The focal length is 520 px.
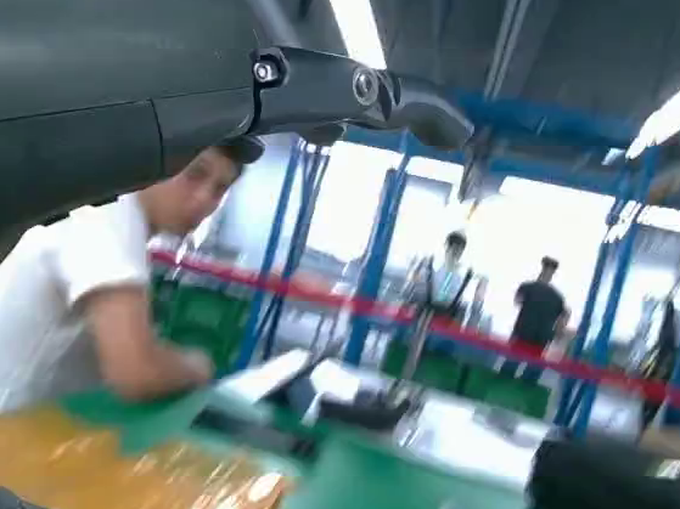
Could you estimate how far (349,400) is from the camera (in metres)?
0.808

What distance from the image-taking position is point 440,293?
3310 millimetres

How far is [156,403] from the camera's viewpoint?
0.677 meters

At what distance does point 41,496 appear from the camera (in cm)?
41.2
